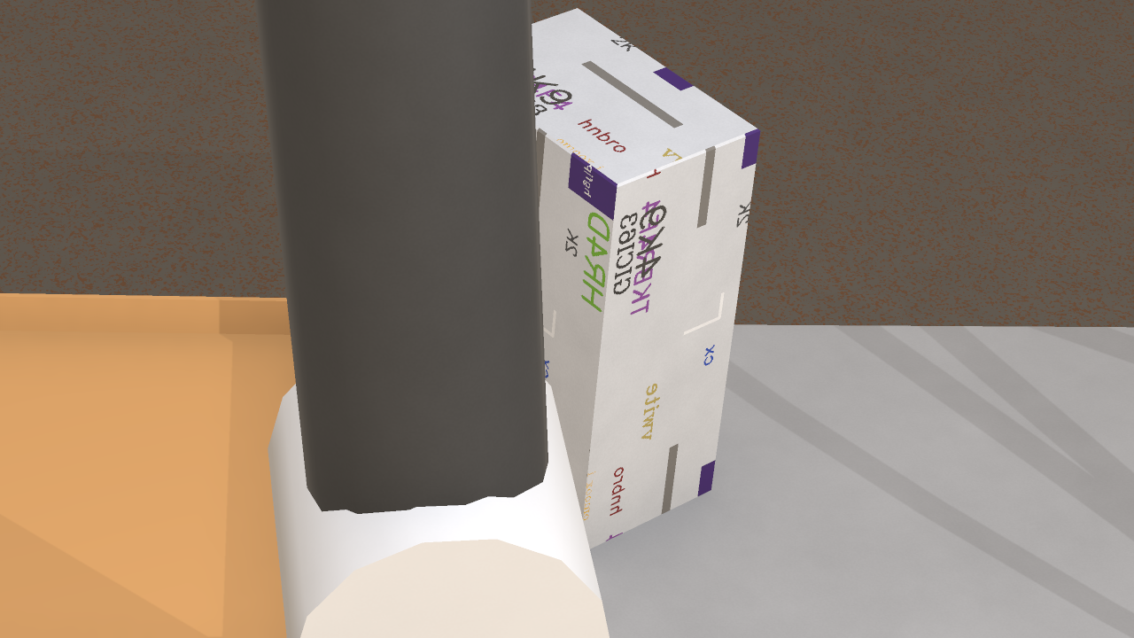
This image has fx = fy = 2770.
nearer of the spot at (637, 69) and the spot at (215, 20): the spot at (637, 69)
proximity winner the spot at (542, 120) vs the spot at (1080, 29): the spot at (542, 120)
depth to the spot at (95, 565): 101.6cm
the spot at (571, 504) distance from the spot at (1080, 29): 240.1cm
camera depth of the spot at (512, 304): 75.3cm
sensor-to-spot at (571, 504) distance: 81.6cm
